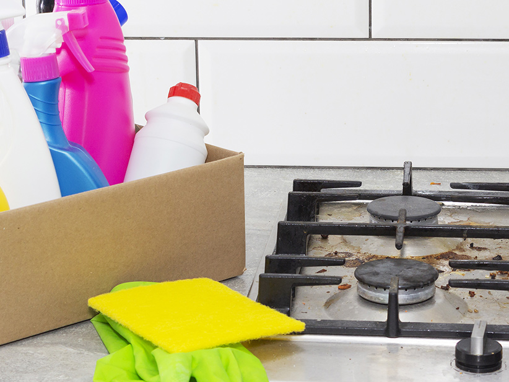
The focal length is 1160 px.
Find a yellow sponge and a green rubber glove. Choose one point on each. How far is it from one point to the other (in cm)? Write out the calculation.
Yellow sponge: pixel (192, 314), depth ~ 107.5 cm
Green rubber glove: pixel (199, 377), depth ~ 98.3 cm
Gap across the image ~ 4.0 cm
Depth gap = 107.5 - 98.3 = 9.2 cm
Straight-line distance = sqrt(gap across the image**2 + depth gap**2) = sqrt(4.0**2 + 9.2**2) = 10.0 cm
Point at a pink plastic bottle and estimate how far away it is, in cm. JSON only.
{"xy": [98, 87], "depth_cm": 126.6}
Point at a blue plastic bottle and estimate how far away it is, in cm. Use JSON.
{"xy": [58, 143], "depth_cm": 120.1}
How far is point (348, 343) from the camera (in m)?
1.093
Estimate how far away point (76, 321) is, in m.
1.160
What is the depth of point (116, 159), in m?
1.287
